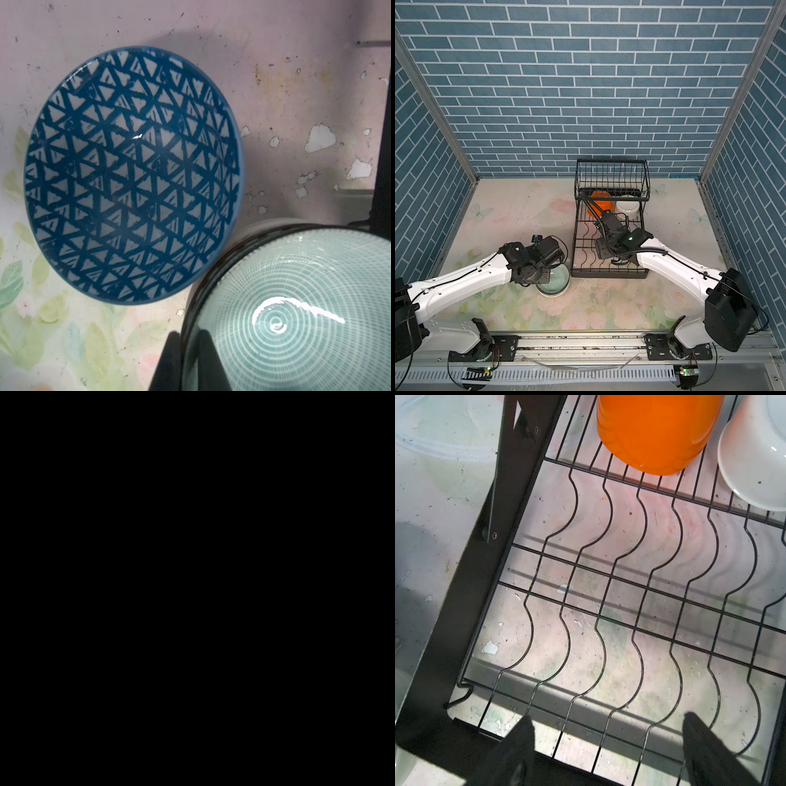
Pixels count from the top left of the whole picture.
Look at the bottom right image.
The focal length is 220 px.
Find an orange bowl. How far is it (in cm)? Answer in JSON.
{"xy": [653, 431], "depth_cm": 18.4}
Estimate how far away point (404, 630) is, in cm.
23.8
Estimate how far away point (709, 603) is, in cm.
21.4
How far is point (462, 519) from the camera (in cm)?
25.3
